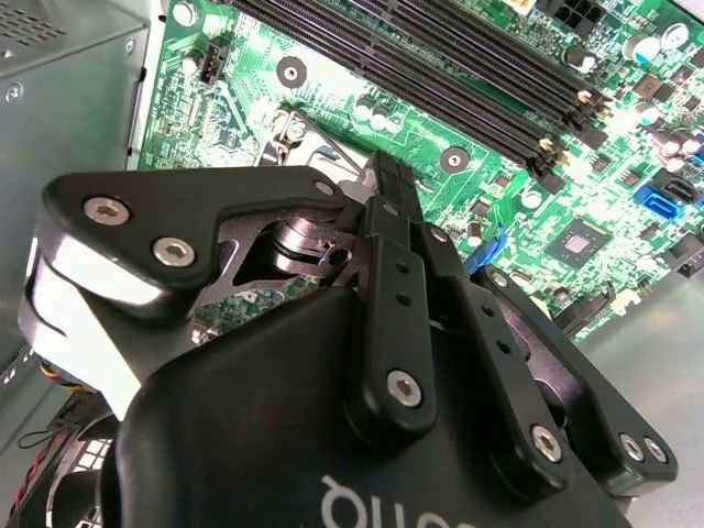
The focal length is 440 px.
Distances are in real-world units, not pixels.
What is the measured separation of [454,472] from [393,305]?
0.03m

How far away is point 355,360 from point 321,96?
0.430 ft

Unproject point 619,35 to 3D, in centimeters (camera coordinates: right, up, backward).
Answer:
(9.4, 7.9, -15.0)

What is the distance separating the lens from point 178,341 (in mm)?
76

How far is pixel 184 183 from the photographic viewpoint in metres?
0.09

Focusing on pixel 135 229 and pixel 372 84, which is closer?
pixel 135 229

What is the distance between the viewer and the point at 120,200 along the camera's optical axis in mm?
78

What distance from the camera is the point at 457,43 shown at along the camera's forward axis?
0.15m

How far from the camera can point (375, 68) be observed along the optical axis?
161 millimetres

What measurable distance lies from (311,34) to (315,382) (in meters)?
0.13

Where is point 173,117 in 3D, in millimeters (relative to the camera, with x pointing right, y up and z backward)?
(-76, 62, -187)

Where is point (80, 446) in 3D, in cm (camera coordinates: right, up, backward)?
(-11.6, -7.9, -18.6)

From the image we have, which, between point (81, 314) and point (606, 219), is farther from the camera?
point (606, 219)

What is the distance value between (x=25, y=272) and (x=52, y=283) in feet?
0.38

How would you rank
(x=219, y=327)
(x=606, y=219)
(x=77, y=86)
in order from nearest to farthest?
(x=77, y=86)
(x=606, y=219)
(x=219, y=327)

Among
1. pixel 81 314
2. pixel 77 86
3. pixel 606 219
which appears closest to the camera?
pixel 81 314

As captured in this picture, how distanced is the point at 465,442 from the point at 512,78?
0.13 meters

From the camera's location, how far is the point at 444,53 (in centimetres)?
15.6

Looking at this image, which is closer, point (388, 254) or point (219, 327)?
point (388, 254)

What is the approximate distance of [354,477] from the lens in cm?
6.1

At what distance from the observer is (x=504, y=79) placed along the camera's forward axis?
0.16 metres

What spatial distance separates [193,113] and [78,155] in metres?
0.05

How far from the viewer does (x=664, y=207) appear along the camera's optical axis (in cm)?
17.8
